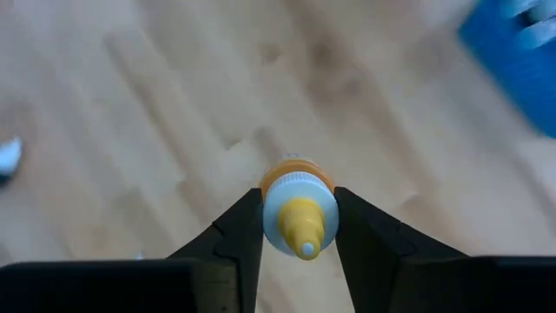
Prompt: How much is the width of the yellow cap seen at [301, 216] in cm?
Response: 1.4 centimeters

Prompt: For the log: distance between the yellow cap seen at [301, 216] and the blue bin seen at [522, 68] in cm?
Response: 26.2 centimeters

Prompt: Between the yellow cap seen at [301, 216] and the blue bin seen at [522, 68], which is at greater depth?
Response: the blue bin

